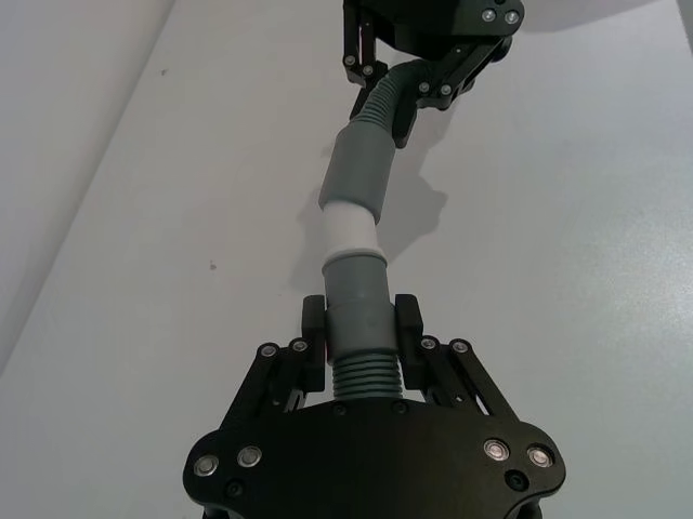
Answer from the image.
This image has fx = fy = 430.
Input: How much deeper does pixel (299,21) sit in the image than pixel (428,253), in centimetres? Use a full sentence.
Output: How much farther pixel (299,21) is than pixel (428,253) from the camera: 14.0 centimetres.
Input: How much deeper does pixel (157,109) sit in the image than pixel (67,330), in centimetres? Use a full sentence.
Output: How much farther pixel (157,109) is than pixel (67,330) from the camera: 8.6 centimetres.
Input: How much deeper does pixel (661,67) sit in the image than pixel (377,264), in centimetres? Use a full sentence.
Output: How much farther pixel (661,67) is than pixel (377,264) from the camera: 13.2 centimetres.
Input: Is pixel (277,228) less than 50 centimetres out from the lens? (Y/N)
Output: Y.
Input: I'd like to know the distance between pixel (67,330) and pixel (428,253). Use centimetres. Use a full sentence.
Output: The distance separating pixel (67,330) and pixel (428,253) is roughly 28.7 centimetres.
